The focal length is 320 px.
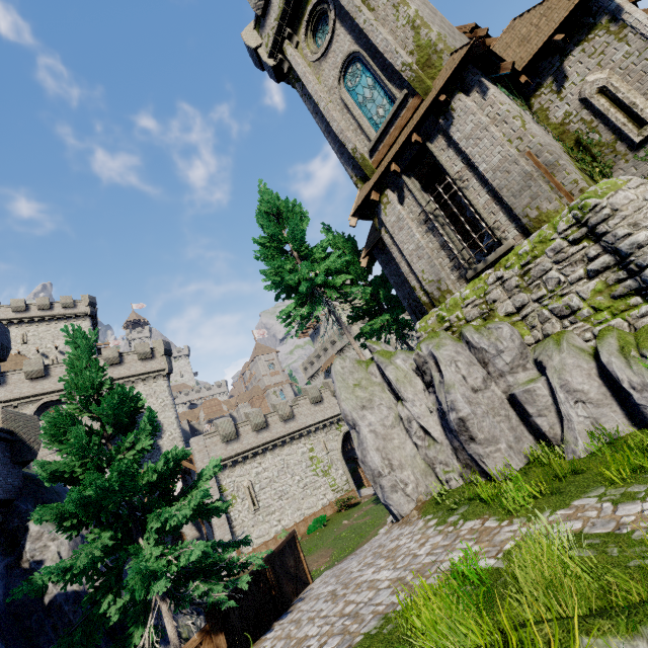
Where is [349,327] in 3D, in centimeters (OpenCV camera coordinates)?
(449, 62, 5638)

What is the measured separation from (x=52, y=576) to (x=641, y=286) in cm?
1440

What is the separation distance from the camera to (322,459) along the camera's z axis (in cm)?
3291

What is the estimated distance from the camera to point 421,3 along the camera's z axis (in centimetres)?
1404

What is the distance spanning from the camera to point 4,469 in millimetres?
11766

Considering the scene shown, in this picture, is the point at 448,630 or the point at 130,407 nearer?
the point at 448,630

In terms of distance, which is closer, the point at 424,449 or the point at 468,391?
the point at 468,391

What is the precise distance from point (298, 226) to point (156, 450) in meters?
27.3

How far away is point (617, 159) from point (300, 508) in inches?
1236

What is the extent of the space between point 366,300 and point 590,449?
47.8 ft

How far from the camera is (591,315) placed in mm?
7949

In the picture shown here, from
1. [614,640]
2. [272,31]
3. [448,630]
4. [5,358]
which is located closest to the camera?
[614,640]

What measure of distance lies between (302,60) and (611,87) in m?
13.3

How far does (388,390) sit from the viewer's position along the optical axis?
41.3 feet

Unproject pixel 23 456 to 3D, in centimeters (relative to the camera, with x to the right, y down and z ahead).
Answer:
(-1173, 516, 1266)

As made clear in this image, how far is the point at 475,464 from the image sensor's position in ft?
27.3

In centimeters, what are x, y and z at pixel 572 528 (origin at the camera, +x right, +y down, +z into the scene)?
(351, 288, 457)

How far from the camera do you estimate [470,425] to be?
821 centimetres

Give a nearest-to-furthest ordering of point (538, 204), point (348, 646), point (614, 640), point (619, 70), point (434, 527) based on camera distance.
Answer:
point (614, 640) → point (348, 646) → point (434, 527) → point (538, 204) → point (619, 70)

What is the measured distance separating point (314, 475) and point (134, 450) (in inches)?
992

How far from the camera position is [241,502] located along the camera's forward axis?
27.5 m

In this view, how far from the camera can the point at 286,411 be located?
107ft

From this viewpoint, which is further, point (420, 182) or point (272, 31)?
point (272, 31)
